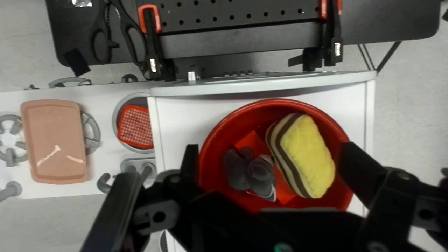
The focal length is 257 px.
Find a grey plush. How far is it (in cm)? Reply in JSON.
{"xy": [253, 171], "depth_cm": 25.2}
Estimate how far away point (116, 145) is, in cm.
69.9
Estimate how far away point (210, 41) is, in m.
0.398
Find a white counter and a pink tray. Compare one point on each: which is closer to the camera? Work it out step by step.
White counter: at (174, 123), depth ≈ 29.7 cm
Pink tray: at (54, 140), depth ≈ 66.9 cm
Comparison: 29.7 < 66.9
Answer: white counter
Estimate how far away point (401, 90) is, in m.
1.101
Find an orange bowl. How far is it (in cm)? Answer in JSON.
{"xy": [276, 102], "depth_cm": 24.1}
